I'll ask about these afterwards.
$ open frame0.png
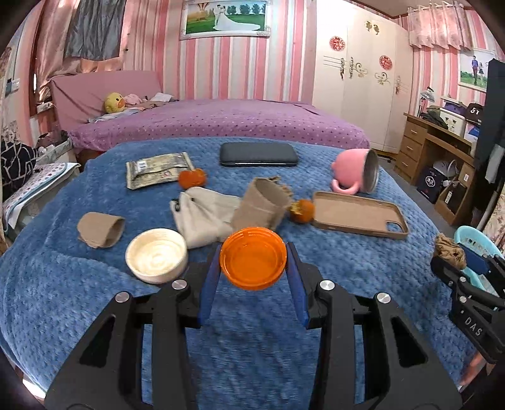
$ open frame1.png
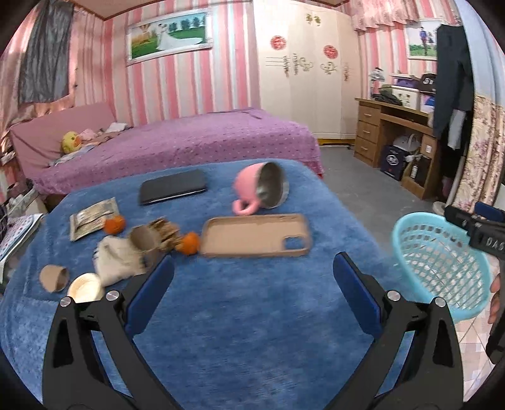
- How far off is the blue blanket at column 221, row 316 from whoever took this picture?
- 171 mm
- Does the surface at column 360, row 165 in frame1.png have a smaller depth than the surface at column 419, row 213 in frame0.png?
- No
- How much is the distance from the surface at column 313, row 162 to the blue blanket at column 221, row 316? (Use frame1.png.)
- 1047 mm
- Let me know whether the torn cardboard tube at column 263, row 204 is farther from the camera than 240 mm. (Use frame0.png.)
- No
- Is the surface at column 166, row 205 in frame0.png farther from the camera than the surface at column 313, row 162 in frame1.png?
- No
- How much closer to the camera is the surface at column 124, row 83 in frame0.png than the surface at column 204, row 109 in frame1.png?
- 1024 mm
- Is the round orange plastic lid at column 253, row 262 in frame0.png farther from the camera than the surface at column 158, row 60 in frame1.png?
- No
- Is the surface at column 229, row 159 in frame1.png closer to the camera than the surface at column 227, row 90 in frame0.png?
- Yes
